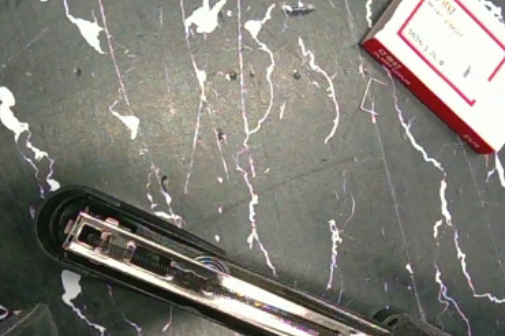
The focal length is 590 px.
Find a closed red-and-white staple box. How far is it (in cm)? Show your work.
Location: (457, 49)
Edge pixels: (420, 100), (495, 19)
Apparent size = sqrt((495 - 420)^2 + (100 - 19)^2) = 110 px
True size: about 4.1 cm
Distance = focal length * true size / apparent size = 590 * 4.1 / 110 = 22.0 cm
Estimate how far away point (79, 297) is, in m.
0.217
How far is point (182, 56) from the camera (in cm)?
21.4
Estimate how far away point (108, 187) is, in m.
0.214
